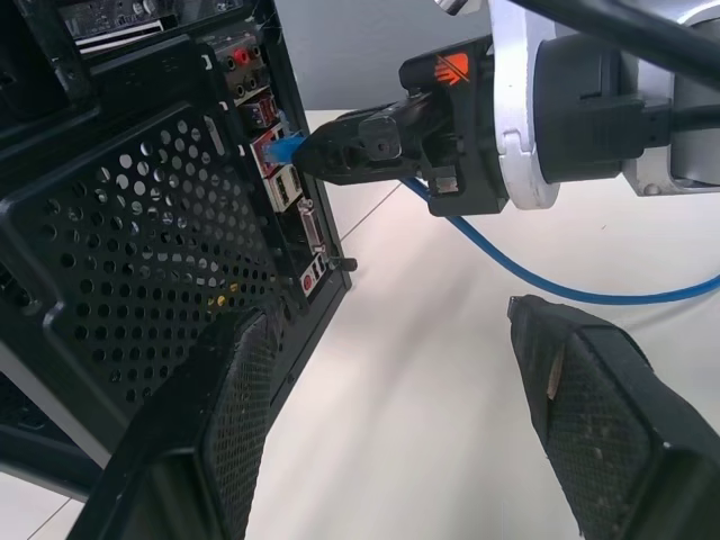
I'd like to know how much farther the spot at (x=467, y=345) is than the spot at (x=42, y=114) from where the camera is. Answer: 130 millimetres
Given the spot at (x=179, y=122) and the spot at (x=251, y=273), return the one farther from the camera. Answer: the spot at (x=251, y=273)
Depth of the spot at (x=488, y=485) from the viewer? Answer: 193 millimetres
Could you figure out which of the spot at (x=558, y=425) and the spot at (x=24, y=378) is farther away? Answer: the spot at (x=24, y=378)
